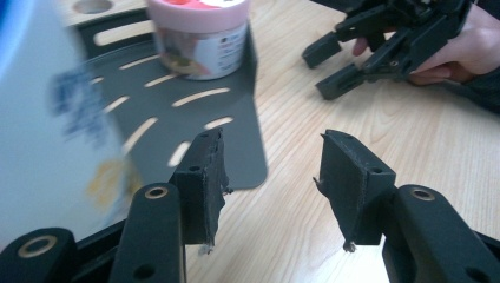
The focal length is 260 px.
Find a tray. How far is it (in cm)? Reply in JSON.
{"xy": [172, 123], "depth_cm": 21.8}
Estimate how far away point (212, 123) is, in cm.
22.2
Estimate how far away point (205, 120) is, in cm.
22.3
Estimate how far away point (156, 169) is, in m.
0.188
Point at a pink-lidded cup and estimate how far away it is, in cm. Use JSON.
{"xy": [201, 26], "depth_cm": 21.2}
